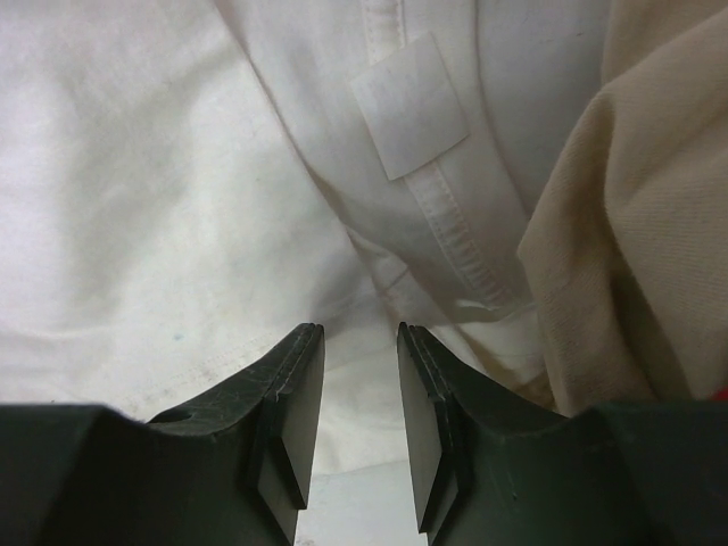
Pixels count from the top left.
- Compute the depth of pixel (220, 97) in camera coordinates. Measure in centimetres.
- 12.3 cm or so.
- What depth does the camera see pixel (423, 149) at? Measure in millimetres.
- It's roughly 134 mm from the lens.
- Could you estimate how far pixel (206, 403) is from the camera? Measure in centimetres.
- Its depth is about 7.9 cm.
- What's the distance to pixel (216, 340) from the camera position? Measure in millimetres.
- Roughly 166 mm from the viewpoint.
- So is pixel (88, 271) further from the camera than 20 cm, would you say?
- no
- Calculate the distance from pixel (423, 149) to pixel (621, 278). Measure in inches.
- The distance is about 2.6 in.
